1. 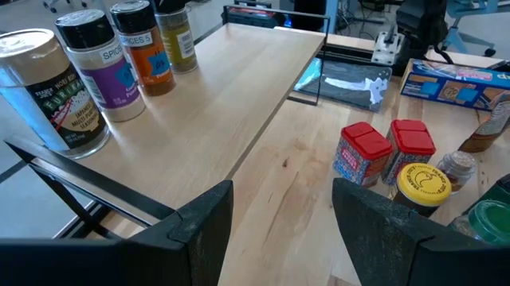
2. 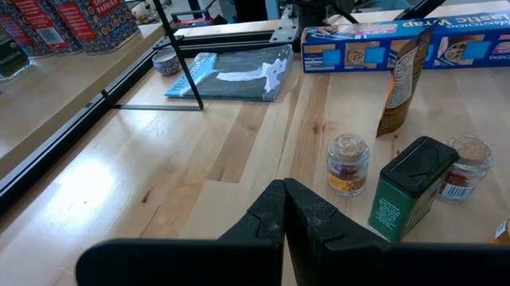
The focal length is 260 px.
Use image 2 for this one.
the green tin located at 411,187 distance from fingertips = 12.2 centimeters
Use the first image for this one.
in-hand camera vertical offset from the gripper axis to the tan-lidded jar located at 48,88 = up: 2.7 centimeters
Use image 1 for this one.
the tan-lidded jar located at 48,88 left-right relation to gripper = left
